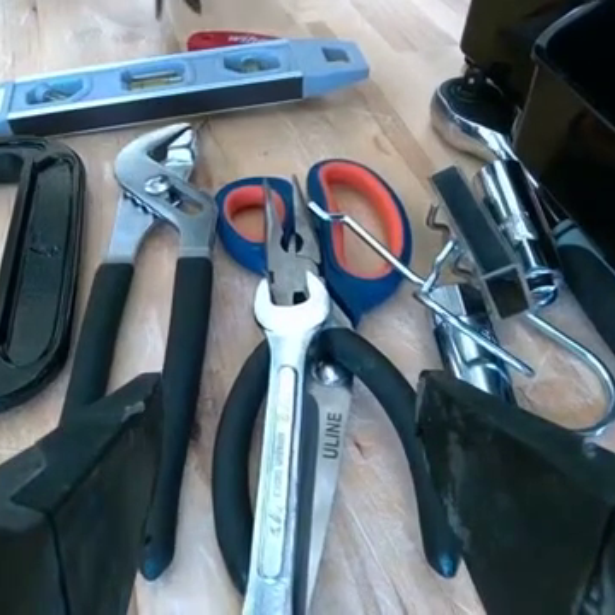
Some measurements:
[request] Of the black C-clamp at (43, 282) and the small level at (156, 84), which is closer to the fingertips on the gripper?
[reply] the black C-clamp
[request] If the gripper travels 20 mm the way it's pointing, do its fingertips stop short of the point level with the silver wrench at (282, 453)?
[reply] yes
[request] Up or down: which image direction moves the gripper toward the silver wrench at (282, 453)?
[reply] down
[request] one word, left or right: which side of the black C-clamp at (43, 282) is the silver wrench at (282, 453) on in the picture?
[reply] right
